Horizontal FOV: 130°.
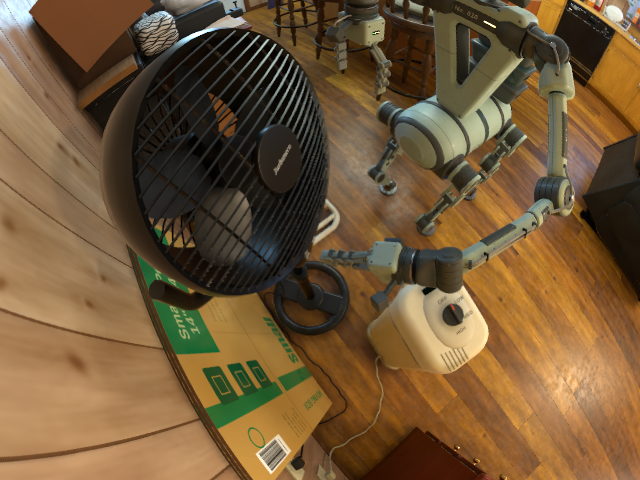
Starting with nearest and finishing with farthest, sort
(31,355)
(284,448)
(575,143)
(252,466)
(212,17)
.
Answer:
(31,355) < (252,466) < (284,448) < (212,17) < (575,143)

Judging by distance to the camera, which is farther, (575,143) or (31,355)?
(575,143)

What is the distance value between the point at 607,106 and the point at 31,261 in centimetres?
419.6

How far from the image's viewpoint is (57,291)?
0.841 feet

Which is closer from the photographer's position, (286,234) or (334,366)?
(286,234)

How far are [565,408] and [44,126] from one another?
2.153 m

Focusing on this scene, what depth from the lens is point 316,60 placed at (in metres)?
1.955

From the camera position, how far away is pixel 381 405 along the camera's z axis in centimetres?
98.7

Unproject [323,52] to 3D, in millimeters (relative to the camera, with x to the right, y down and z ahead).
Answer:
(29, -1575, 2007)

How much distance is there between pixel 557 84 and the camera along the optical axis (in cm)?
39.3

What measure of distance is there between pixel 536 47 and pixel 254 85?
63.4 cm

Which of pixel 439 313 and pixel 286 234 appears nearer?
pixel 286 234

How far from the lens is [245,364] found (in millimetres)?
668

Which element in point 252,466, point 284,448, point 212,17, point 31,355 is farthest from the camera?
point 212,17

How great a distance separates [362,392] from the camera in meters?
1.017

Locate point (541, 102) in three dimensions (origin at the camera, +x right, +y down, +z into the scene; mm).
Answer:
(1896, -1177, 1682)

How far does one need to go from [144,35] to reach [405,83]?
5.644ft

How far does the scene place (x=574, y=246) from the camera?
1172 mm

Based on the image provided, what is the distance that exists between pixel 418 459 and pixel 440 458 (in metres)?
0.125

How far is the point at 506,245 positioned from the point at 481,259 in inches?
2.74

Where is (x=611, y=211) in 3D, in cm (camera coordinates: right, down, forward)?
(160.4, -15.7, 94.8)

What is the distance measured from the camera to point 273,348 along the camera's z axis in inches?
36.42

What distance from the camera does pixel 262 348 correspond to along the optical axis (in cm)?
84.2
